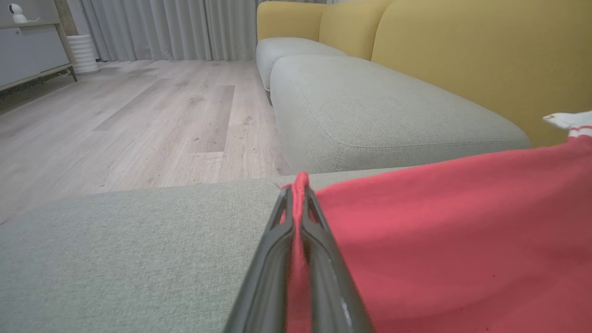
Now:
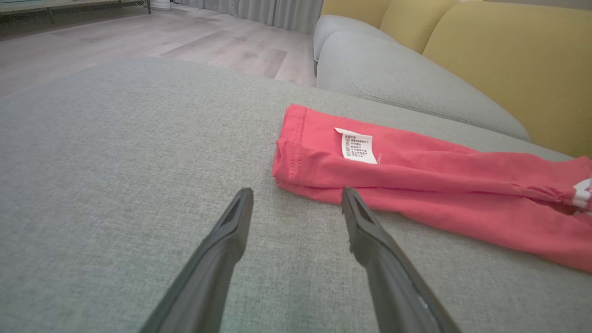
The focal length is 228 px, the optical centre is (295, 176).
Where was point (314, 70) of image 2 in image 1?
[268, 100]
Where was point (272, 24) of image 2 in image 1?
[211, 58]
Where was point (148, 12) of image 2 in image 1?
[74, 80]
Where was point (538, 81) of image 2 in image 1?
[513, 71]
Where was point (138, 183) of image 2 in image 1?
out of view
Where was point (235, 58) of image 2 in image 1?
[180, 109]
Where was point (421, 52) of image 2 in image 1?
[369, 58]
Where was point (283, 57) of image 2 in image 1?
[232, 93]
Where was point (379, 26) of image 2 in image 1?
[318, 38]
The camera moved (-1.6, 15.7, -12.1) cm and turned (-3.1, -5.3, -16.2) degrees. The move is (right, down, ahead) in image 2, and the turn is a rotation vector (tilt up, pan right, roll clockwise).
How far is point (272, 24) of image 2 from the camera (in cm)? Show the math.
Match in image 1: (211, 58)
Lens distortion: small
Corrected for the turn = (211, 58) rotated by (3.1, 5.3, 16.2) degrees = (270, 29)
Shift in y = 29 - 24 = 5 px, too small to triangulate
Estimated depth ≈ 310.0 cm
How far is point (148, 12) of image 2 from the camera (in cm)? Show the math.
Match in image 1: (74, 80)
Lens distortion: too large to triangulate
Estimated depth ≈ 222.9 cm
